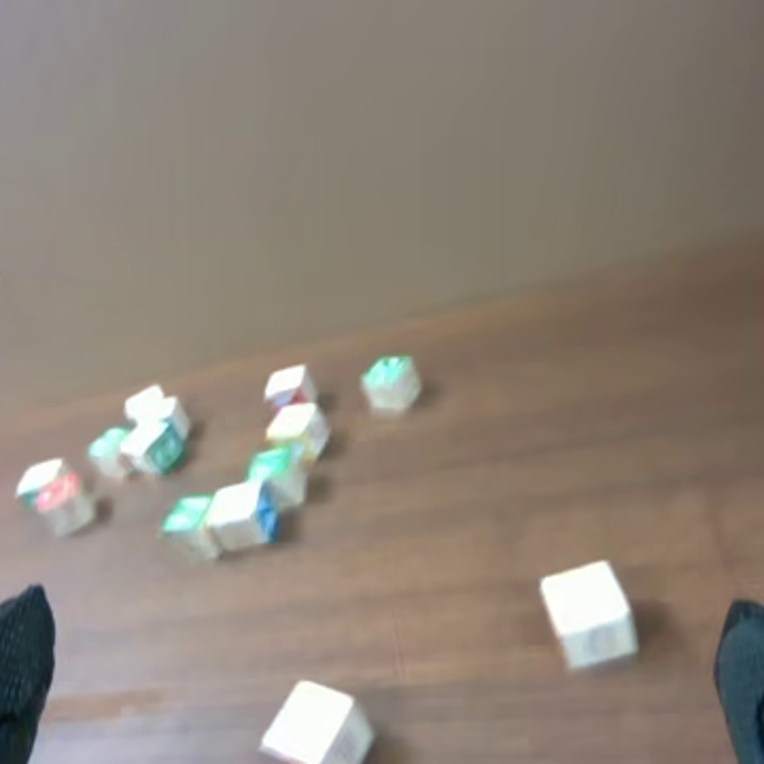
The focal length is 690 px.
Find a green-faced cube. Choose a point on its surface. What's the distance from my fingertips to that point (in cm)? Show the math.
Where the fingertips would meet: pixel (384, 633), depth ~ 9.5 cm
Green-faced cube: pixel (389, 383), depth ~ 50.8 cm
Forward = object depth - fingertip depth = 50.8 - 9.5 = 41.3 cm
Right of the fingertips ~ 0.3 cm
Down from the fingertips ~ -3.3 cm
Total distance = sqrt(forward**2 + right**2 + down**2) = sqrt(41.3**2 + 0.3**2 + (-3.3)**2) = 41.4 cm
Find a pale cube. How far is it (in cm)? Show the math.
Pixel: (584, 595)
Opposite edges: (575, 570), (606, 660)
Apparent size = sqrt((606 - 575)**2 + (660 - 570)**2) = 95 px
True size ~ 3.9 cm
Depth = focal length * true size / apparent size = 690 * 3.9 / 95 = 28.3 cm
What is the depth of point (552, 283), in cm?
61.7
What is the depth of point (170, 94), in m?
0.560
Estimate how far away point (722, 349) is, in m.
0.458
